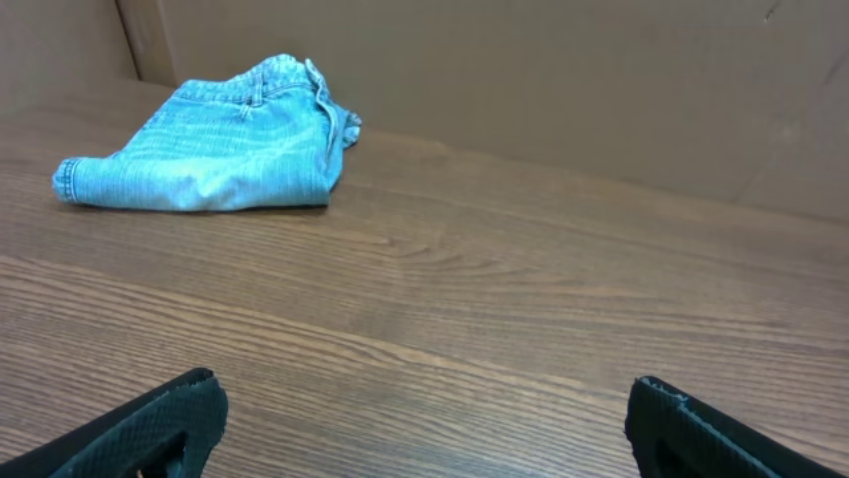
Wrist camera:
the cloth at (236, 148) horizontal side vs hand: left
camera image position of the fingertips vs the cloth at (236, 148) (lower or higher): lower
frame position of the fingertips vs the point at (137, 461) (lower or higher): higher
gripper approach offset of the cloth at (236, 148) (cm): 37.6
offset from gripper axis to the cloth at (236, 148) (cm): left: 19.9, then down: 3.9
